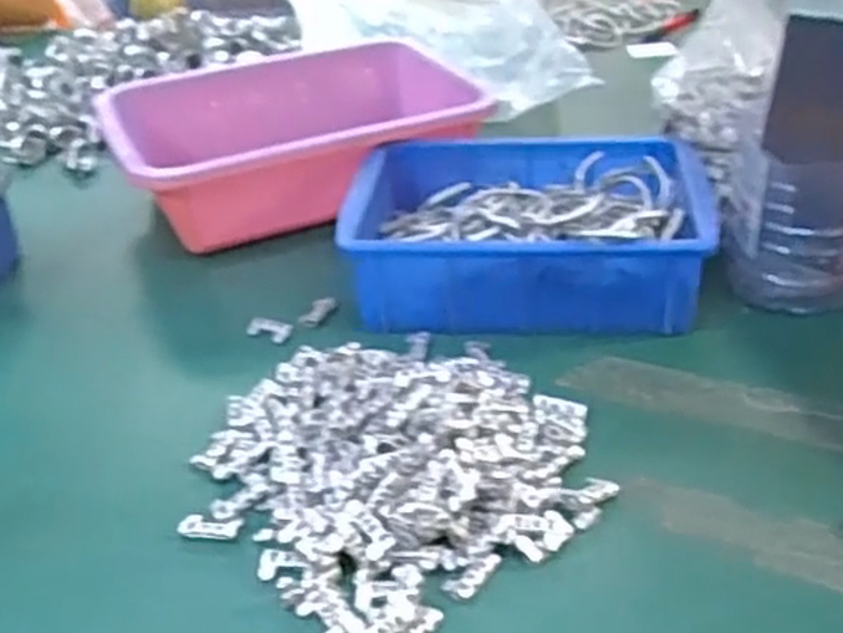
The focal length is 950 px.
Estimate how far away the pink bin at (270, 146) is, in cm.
82.3
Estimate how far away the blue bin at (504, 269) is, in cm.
67.9
